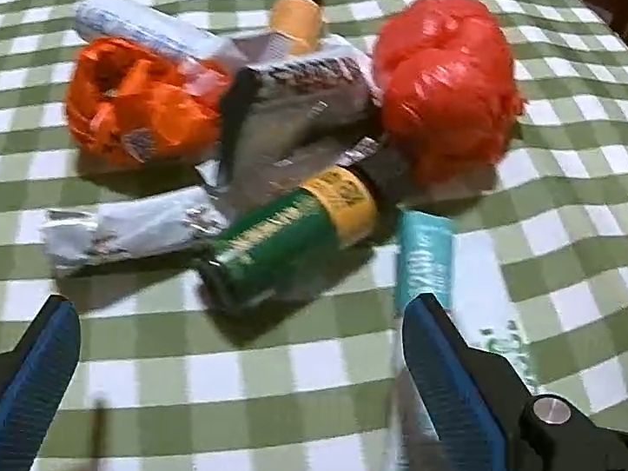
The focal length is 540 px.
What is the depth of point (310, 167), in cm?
17.1
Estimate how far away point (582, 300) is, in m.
0.143
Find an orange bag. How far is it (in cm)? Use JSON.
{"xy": [128, 106], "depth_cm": 16.4}
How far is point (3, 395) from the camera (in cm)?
7.7
